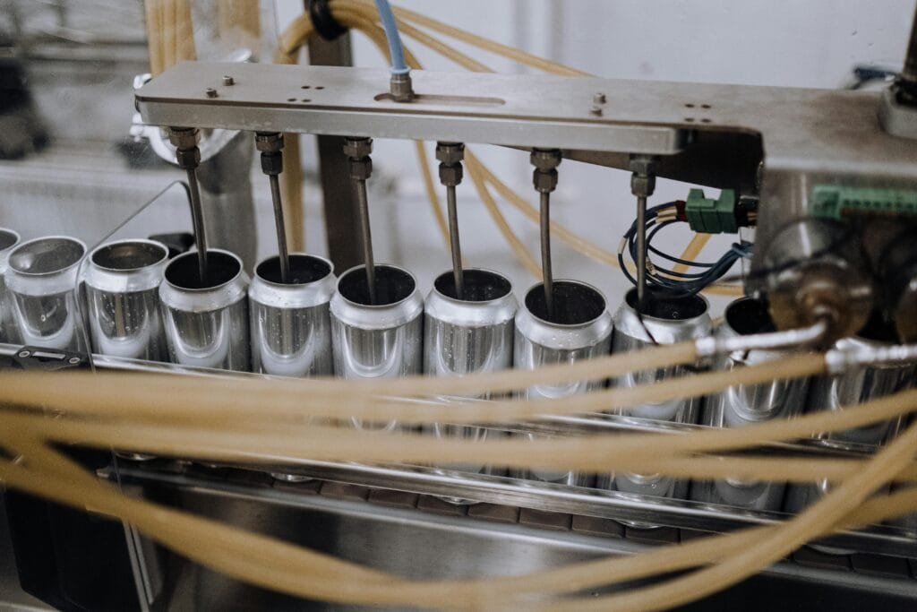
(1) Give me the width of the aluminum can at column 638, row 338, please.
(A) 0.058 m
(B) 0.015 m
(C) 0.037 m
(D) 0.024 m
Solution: (A) 0.058 m
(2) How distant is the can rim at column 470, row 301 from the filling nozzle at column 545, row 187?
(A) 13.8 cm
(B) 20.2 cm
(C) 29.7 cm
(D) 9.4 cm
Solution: (D) 9.4 cm
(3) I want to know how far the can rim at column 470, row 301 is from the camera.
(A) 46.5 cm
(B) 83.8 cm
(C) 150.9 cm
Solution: (B) 83.8 cm
